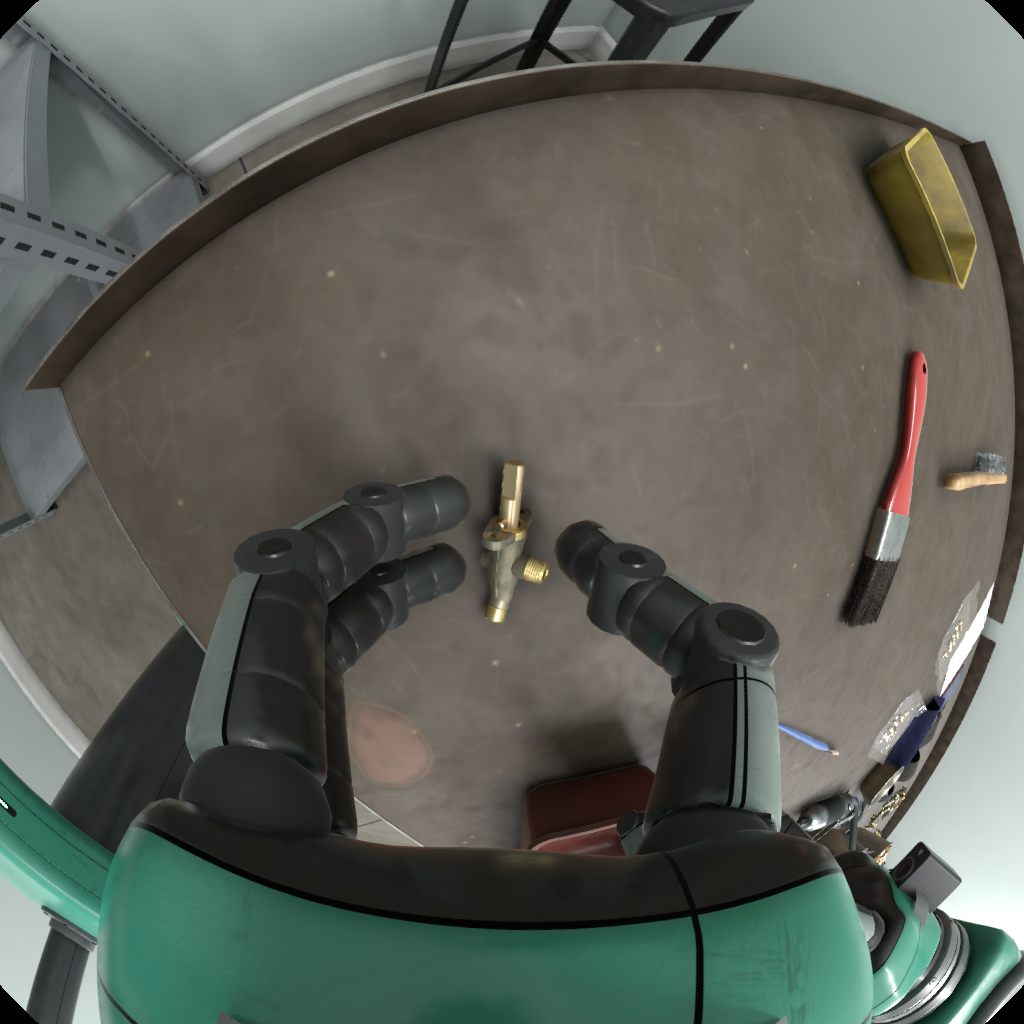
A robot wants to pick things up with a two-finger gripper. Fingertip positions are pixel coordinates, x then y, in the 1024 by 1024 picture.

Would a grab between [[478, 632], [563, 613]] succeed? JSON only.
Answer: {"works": false, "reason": "slips"}

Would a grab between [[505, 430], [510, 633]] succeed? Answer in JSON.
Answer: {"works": true}

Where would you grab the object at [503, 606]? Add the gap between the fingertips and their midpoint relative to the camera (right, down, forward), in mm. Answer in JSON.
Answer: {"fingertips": [[452, 547], [565, 533]], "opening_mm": 48, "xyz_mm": [-1, 12, 171]}

